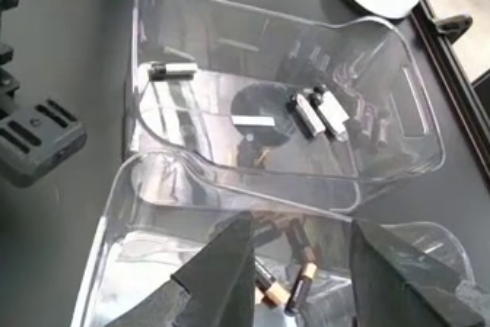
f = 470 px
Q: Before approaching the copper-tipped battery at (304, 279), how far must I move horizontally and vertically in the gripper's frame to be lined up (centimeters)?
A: right 2.7, down 16.4
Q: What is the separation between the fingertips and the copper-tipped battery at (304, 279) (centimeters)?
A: 27.6
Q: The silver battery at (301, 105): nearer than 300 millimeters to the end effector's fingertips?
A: Nope.
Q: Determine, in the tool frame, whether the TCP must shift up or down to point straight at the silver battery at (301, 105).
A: down
